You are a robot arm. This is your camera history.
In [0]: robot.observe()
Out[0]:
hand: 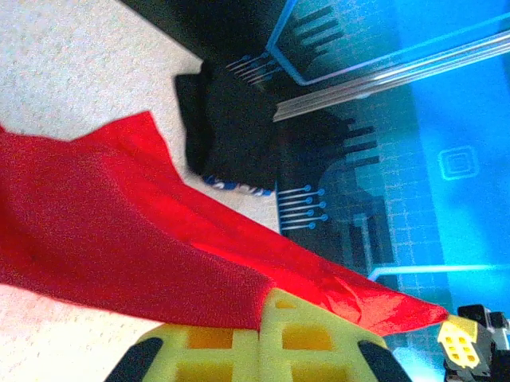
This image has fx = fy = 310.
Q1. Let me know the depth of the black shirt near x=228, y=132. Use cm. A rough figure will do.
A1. 62

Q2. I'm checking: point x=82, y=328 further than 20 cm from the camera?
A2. yes

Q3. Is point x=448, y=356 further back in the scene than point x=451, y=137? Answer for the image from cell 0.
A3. no

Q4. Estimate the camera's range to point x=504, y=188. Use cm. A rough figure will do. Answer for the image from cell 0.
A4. 68

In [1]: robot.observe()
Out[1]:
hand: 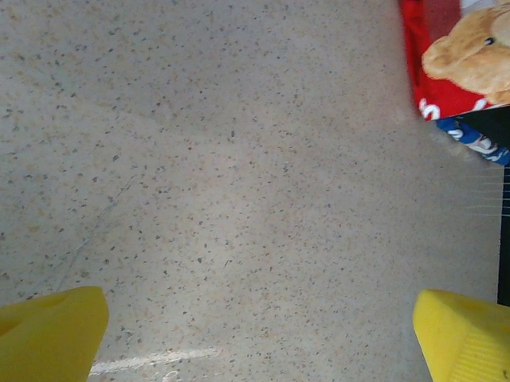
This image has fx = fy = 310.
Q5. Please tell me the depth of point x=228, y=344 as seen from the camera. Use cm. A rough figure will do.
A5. 25

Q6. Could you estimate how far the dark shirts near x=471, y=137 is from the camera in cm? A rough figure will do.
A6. 50

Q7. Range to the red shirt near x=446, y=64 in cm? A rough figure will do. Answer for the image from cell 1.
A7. 38

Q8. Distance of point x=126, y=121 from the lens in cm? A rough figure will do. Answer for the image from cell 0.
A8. 48

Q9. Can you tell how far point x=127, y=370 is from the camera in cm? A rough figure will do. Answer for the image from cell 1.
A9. 21

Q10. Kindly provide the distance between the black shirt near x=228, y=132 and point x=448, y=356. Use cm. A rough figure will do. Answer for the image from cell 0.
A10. 51

